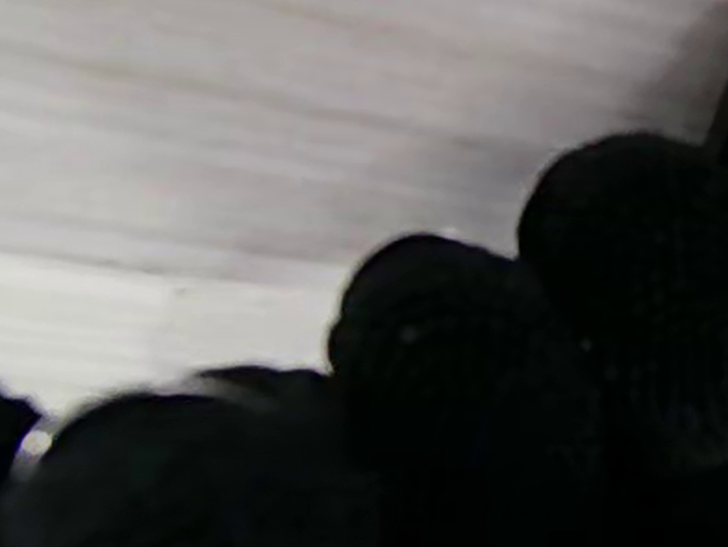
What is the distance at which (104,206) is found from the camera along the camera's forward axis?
10.8cm

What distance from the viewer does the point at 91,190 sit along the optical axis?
106mm

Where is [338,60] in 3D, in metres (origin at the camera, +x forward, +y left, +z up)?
(0.088, 0.002, 0.018)

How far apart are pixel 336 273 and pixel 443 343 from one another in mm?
44

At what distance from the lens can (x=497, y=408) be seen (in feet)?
0.232

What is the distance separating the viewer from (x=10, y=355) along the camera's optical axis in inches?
5.29

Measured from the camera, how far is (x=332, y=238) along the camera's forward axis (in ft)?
0.359

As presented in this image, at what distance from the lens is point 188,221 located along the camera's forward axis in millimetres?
109

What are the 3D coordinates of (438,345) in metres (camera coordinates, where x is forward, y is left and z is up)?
(0.072, -0.005, -0.005)

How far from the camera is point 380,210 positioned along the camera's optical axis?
0.104 meters

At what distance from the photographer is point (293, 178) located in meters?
0.102

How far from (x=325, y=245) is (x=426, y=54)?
1.19 inches

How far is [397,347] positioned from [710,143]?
35 mm

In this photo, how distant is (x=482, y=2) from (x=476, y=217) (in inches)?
1.11

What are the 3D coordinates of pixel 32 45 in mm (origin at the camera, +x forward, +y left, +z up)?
(91, 25, 18)

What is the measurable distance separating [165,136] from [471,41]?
0.030 meters

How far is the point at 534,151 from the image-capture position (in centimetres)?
9.5

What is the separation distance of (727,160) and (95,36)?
0.052 metres
